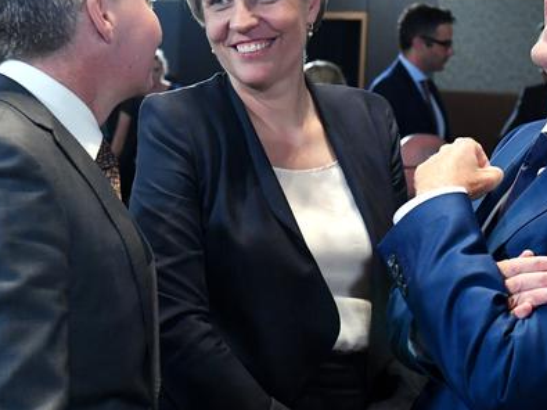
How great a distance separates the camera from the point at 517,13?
26.2ft

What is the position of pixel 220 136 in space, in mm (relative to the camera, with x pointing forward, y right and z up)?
(2057, -95, 124)

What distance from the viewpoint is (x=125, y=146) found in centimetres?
654

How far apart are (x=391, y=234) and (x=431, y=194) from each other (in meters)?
0.08

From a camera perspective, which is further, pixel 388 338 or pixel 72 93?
pixel 388 338

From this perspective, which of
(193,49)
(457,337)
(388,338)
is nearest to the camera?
(457,337)

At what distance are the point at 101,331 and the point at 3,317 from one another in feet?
0.56

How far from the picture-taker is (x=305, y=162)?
2.15 m

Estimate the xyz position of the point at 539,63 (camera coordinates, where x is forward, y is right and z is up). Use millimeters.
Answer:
(1643, 388, 207)

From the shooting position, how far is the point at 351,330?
207 centimetres

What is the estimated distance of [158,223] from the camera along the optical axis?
196 centimetres

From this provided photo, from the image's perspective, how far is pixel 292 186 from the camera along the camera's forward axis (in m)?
2.10

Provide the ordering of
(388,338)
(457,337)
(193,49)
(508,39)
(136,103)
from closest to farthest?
(457,337) → (388,338) → (136,103) → (508,39) → (193,49)

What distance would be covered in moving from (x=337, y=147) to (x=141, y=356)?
745 millimetres

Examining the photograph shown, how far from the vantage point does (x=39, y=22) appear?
1.57m

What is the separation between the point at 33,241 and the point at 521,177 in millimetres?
743

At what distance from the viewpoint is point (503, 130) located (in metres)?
7.60

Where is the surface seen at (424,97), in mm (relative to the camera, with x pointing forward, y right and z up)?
(6891, 919, 653)

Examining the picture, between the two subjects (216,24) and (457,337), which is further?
(216,24)

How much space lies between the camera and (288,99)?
2181 mm

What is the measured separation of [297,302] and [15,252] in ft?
2.37

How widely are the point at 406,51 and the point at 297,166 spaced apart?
516 cm

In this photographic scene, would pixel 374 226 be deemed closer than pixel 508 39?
Yes
